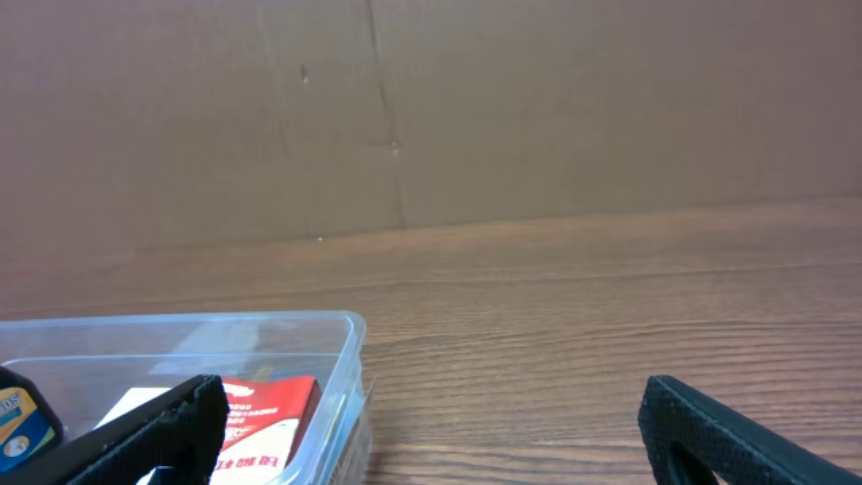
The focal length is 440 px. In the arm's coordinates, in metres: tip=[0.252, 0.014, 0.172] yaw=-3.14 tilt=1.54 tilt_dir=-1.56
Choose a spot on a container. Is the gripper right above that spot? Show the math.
Container: at (88, 357)
Going straight down, the gripper lands: below the image
Gap right in the image ~ -0.287 m
Gap up in the image ~ 0.192 m
Image right, in the arm's axes = (cos(yaw), sin(yaw)) = (cos(-3.14), sin(-3.14)) = (-1.000, -0.002)
Image up, in the arm's axes = (-sin(yaw), cos(yaw)) = (0.002, -1.000)
Move = gap right * image right + gap up * image up = -0.287 * (-1.000, -0.002) + 0.192 * (0.002, -1.000) = (0.287, -0.191) m
Target = tip + move = (0.252, 0.014) + (0.287, -0.191) = (0.539, -0.177) m
Length of the move = sqrt(0.287**2 + (-0.191)**2) = 0.345 m
Lined up (within 0.02 m)? 0.345 >= 0.02, so no
